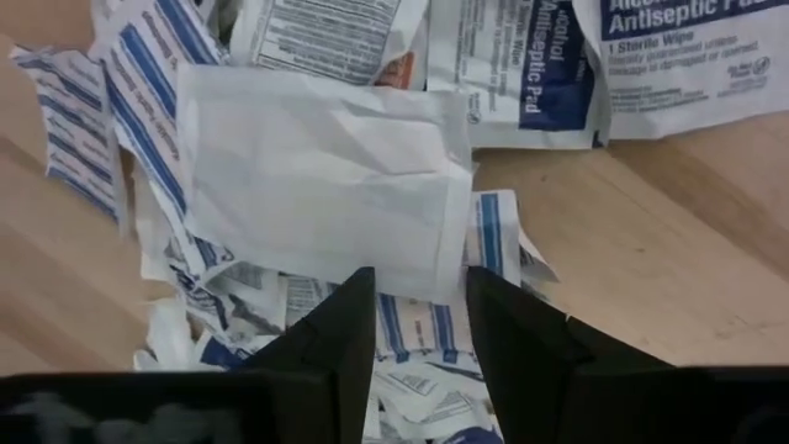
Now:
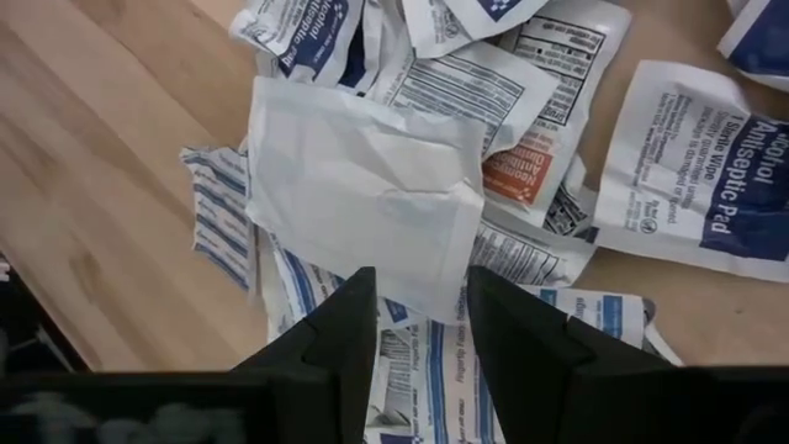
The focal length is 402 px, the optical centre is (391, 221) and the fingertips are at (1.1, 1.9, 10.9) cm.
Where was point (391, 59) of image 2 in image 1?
out of view
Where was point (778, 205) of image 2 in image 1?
[571, 79]
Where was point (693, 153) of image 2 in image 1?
[499, 42]
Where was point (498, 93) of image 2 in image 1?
out of view
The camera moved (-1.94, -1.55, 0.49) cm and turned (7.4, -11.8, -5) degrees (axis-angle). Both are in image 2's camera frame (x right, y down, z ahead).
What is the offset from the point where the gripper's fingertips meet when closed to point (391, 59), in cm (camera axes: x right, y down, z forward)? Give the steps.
In image 1: out of view, so can't triangulate
Estimated depth ≈ 12.0 cm
Right of the camera = (x - centre x) · depth / focal length = (391 - 391) · 12.0 / 402 = 0.0 cm
Down from the camera = (y - centre y) · depth / focal length = (59 - 221) · 12.0 / 402 = -4.8 cm
Offset = (right, down, depth) - fingertips = (0.0, -4.8, 12.0) - (1.1, 1.9, 10.9) = (-1.1, -6.7, 1.1) cm
Between the fingers? no
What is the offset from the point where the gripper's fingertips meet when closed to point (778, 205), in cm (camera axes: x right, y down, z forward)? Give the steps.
In image 1: (571, 79)
Lens distortion: small
Without the rotation = (571, 79) rotated by (-7.4, 11.8, 5) degrees = (684, 142)
Disparity in x = 684 - 778 = -94 px
Pixels from centre = 684 - 391 = 293 px
Depth = (focal length · move right - pixels from centre · move ahead) / disparity = (402 · (-1.94) - 293 · 0.49) / (-94) = (-779.88 - 143.57) / (-94) = -923.45 / (-94) = 9.8 cm
Right of the camera = (x - centre x) · depth / focal length = (778 - 391) · 9.8 / 402 = 9.4 cm
Down from the camera = (y - centre y) · depth / focal length = (205 - 221) · 9.8 / 402 = -0.4 cm
Offset = (right, down, depth) - fingertips = (9.4, -0.4, 9.8) - (1.1, 1.9, 10.9) = (8.3, -2.3, -1.1) cm
Between the fingers? no
